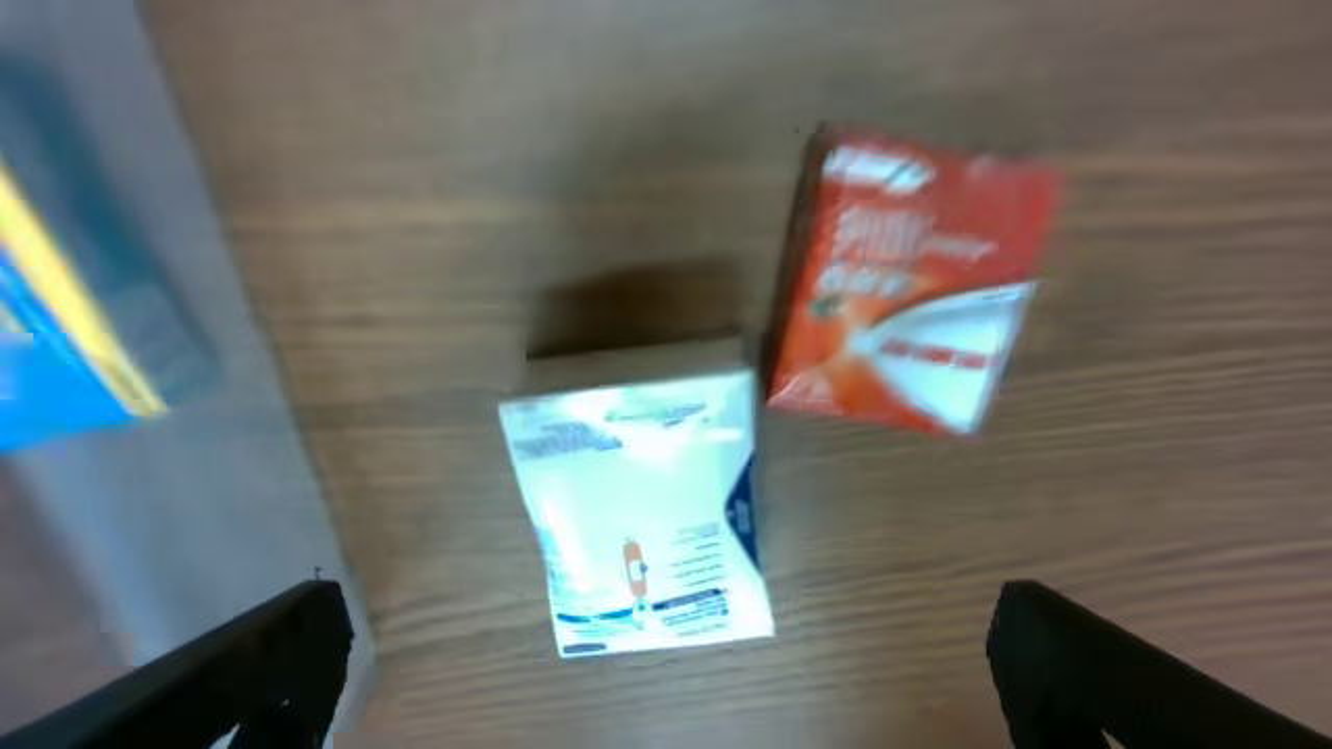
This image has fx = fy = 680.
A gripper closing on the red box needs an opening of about 0.070 metres.
